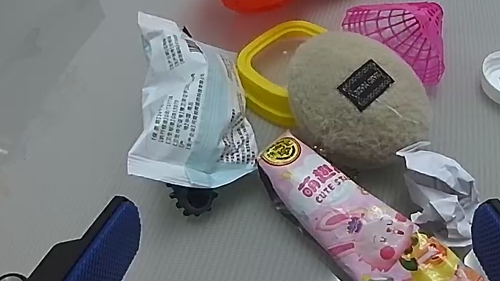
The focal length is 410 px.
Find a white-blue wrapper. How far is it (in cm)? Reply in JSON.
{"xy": [191, 106], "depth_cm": 19.0}
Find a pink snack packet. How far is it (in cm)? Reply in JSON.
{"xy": [366, 233], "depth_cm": 16.2}
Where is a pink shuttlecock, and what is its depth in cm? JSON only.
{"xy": [401, 32], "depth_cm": 24.0}
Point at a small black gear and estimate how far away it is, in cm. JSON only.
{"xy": [191, 204], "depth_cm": 18.9}
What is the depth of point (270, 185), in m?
0.186
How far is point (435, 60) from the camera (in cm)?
23.5
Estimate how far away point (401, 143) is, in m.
0.185
